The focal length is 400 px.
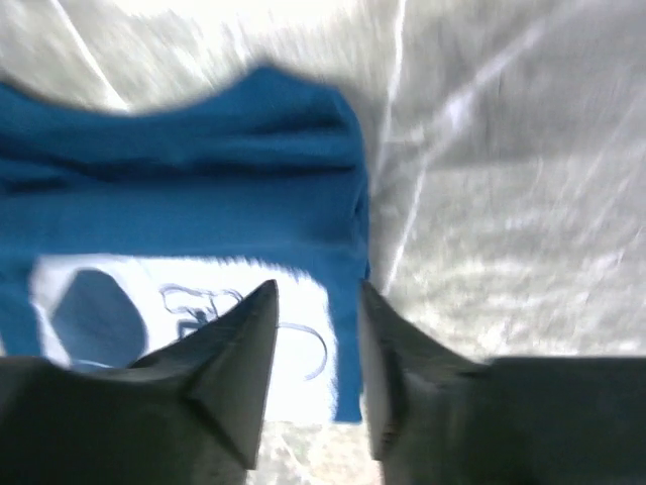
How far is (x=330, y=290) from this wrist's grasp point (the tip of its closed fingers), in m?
0.039

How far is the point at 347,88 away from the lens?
0.162m

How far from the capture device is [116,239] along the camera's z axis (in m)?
0.189

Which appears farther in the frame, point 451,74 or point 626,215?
point 626,215

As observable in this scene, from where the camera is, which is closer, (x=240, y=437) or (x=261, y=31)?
(x=240, y=437)

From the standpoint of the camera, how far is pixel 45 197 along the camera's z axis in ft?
0.666

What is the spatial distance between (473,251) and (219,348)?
15.1cm

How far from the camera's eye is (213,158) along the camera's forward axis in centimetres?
18.2

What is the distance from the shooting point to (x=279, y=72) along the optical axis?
6.41 inches

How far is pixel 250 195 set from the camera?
0.168 m

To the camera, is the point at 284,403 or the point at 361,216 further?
the point at 284,403

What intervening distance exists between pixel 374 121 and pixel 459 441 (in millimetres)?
146

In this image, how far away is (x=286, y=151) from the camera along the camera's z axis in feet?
0.551

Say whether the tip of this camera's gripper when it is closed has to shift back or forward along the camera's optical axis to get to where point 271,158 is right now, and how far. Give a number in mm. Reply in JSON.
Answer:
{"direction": "forward", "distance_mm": 23}

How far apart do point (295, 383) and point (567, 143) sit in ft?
0.592

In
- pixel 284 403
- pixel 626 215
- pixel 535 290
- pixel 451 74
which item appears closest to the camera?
pixel 451 74

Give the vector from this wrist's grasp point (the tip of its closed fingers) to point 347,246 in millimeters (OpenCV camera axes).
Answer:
(12, -16, 12)

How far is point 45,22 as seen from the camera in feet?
0.557

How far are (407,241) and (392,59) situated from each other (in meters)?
0.089

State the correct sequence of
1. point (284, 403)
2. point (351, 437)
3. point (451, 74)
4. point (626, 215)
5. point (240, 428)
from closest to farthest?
point (240, 428) → point (451, 74) → point (626, 215) → point (284, 403) → point (351, 437)

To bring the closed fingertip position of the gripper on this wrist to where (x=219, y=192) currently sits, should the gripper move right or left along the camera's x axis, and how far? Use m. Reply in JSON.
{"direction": "left", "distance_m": 0.044}

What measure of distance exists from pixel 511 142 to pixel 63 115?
0.692 feet

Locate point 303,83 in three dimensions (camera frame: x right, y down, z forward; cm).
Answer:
(-1.1, -6.4, 16.2)

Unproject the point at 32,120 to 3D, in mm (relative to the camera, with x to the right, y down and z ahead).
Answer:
(-151, -60, 198)

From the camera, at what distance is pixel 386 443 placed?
0.077 meters

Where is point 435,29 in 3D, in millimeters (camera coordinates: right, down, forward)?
(38, -77, 144)

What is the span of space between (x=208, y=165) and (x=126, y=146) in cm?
4.8
